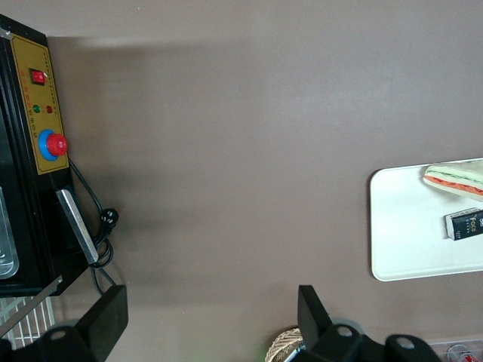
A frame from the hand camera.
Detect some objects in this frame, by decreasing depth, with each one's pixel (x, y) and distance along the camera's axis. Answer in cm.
1. white wire rack: [37, 322], 65.2 cm
2. white tray: [410, 239], 64.4 cm
3. small black box: [467, 223], 61.3 cm
4. sandwich: [461, 178], 53.4 cm

